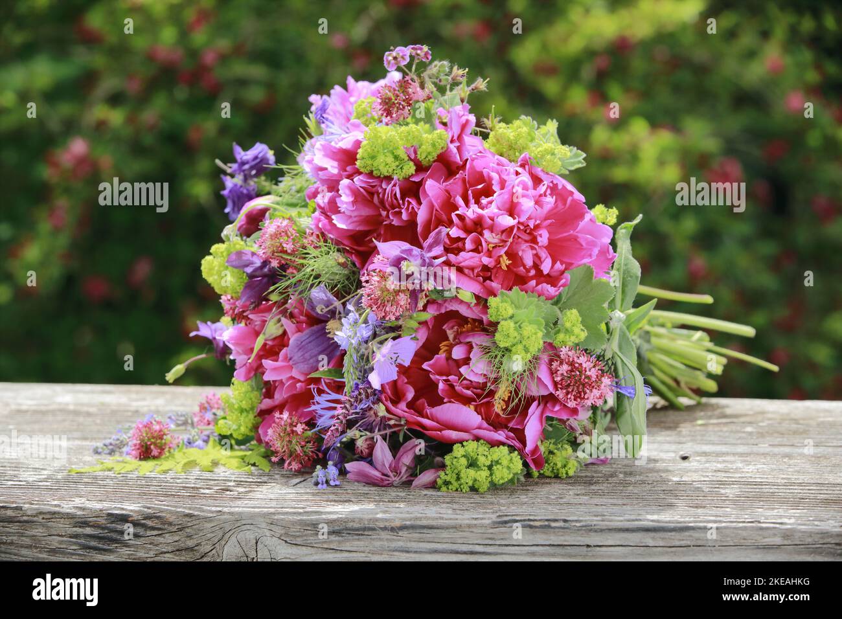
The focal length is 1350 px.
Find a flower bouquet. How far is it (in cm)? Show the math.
Position in the image: (426, 302)
Edge pixels: (193, 333), (749, 327)
Apparent size = sqrt((749 - 193)^2 + (333 - 327)^2) = 556 px
Actual size: about 35.0 cm
Depth = focal length * actual size / apparent size = 1350 * 35.0 / 556 = 85.0 cm
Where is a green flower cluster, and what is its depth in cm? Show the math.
Position in the image: (534, 145)
Edge pixels: (491, 131), (583, 162)
Apparent size = sqrt((583 - 491)^2 + (162 - 131)^2) = 97 px
Actual size: about 6.2 cm
Depth = focal length * actual size / apparent size = 1350 * 6.2 / 97 = 86.3 cm
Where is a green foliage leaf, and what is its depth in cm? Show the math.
Position in the image: (623, 375)
Edge pixels: (620, 324), (637, 454)
Apparent size = sqrt((637 - 620)^2 + (454 - 324)^2) = 131 px
Actual size: about 8.3 cm
Depth = focal length * actual size / apparent size = 1350 * 8.3 / 131 = 85.5 cm
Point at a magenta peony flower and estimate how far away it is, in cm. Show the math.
Position in the image: (513, 226)
Edge pixels: (425, 199), (614, 257)
Apparent size = sqrt((614 - 425)^2 + (257 - 199)^2) = 198 px
Actual size: about 12.0 cm
Depth = focal length * actual size / apparent size = 1350 * 12.0 / 198 = 81.8 cm
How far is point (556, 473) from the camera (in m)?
0.874
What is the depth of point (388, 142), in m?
0.831
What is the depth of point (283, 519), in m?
0.787
